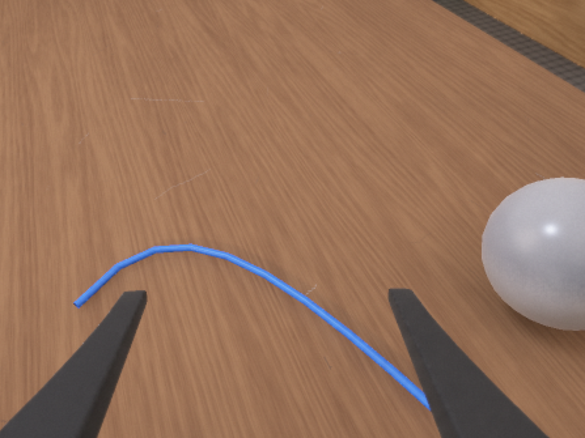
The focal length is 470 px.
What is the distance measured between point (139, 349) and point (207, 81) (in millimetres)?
240

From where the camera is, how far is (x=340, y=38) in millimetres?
438

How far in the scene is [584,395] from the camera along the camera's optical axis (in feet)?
0.70

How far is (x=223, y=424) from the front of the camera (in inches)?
7.92

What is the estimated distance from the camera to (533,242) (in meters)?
0.20

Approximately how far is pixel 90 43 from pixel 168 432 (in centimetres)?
37.6

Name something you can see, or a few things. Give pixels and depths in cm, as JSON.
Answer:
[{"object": "ball", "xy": [571, 254], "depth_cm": 19.0}]

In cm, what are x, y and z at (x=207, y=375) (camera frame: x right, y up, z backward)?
(-3.8, -7.0, -21.5)

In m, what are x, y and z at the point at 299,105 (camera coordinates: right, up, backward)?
(0.005, 0.088, -0.362)

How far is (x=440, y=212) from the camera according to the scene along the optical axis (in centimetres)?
28.5

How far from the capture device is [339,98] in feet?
1.21

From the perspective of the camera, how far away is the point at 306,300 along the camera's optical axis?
0.24m

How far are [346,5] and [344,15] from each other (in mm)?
23

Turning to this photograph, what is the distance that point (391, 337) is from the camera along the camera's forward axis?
0.23 metres

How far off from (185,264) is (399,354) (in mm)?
119
